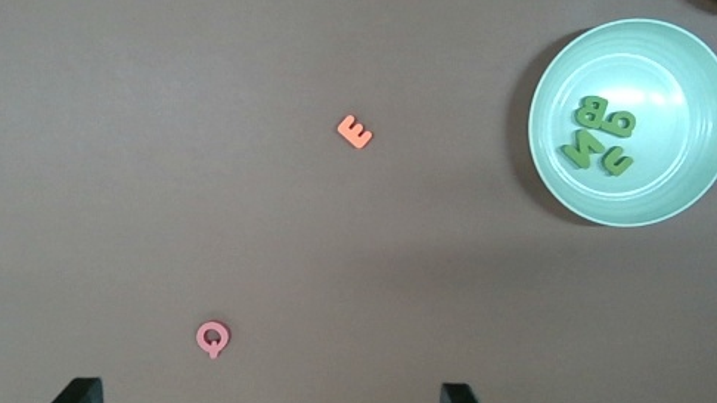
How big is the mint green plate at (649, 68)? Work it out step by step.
True size: about 19.8 cm
Edge pixels: (557, 197), (707, 47)
Size in the image = sqrt((707 - 557)^2 + (197 - 47)^2) = 212 px
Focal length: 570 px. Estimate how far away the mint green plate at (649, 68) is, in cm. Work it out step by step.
Depth = focal length * true size / size in the image = 570 * 19.8 / 212 = 53.2 cm
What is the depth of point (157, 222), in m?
0.590
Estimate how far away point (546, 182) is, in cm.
54.9
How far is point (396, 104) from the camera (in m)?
0.573
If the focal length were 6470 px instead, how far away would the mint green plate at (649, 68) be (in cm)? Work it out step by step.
Depth = focal length * true size / size in the image = 6470 * 19.8 / 212 = 604.3 cm
